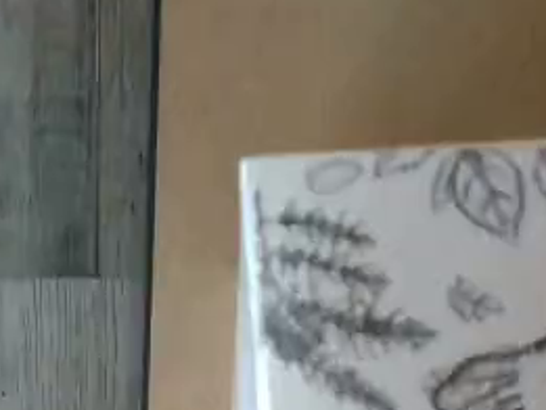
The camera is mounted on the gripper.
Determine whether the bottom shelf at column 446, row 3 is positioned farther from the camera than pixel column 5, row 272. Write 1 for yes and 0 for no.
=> 0
